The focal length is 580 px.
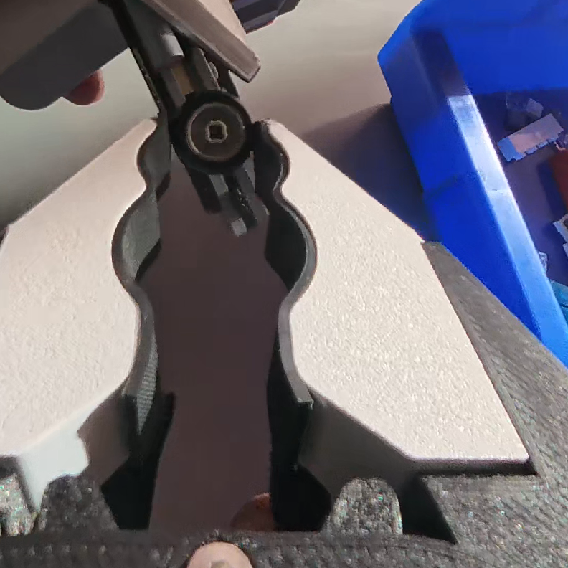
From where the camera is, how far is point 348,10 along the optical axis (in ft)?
0.85

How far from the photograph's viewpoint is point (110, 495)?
18.5 centimetres

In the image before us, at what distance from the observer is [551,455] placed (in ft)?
0.24

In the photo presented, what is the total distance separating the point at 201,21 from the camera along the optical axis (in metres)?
0.12

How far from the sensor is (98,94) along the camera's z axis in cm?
18.4

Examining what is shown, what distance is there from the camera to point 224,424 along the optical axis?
203 millimetres
